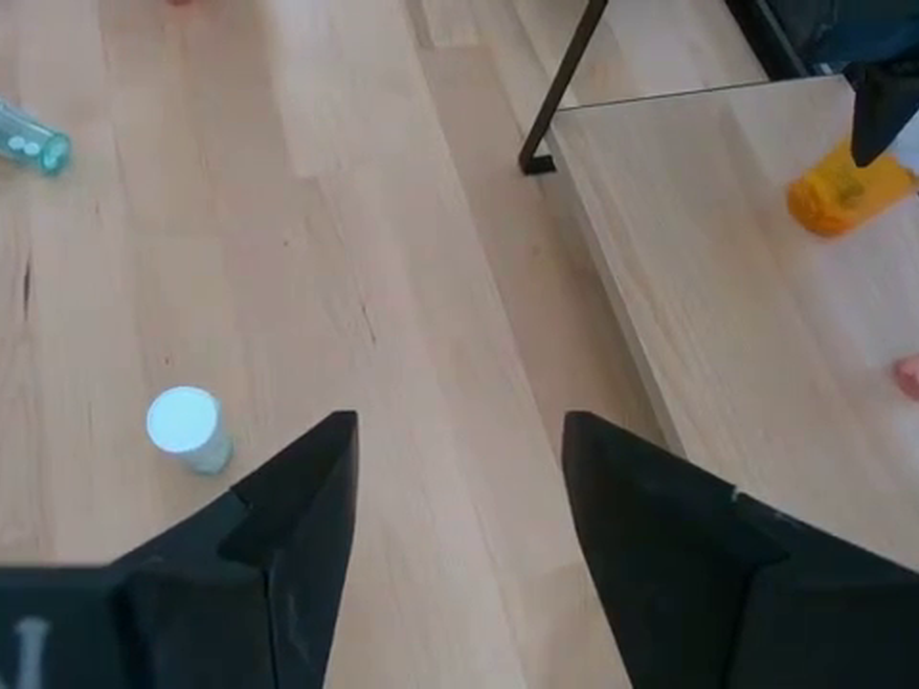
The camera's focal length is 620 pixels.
Q: Suppose the photo is turned upside down. Does the upright orange medicine bottle @ (837,192) end up nearer the top than the small white-capped bottle @ (186,425)?
A: no
Q: A caption banner slides in from one edge of the photo. From which edge, top or bottom, must it come to cover the upright orange medicine bottle @ (837,192) before the small white-capped bottle @ (186,425)?
A: top
Q: Reading across the image the way English is read, which one comes later, the small white-capped bottle @ (186,425) or the upright orange medicine bottle @ (837,192)?
A: the upright orange medicine bottle
Q: Measuring how far the upright orange medicine bottle @ (837,192) is from the small white-capped bottle @ (186,425), with the tape's end hooked on the upright orange medicine bottle @ (837,192), which way does the tape run across the photo: right or left?
A: left
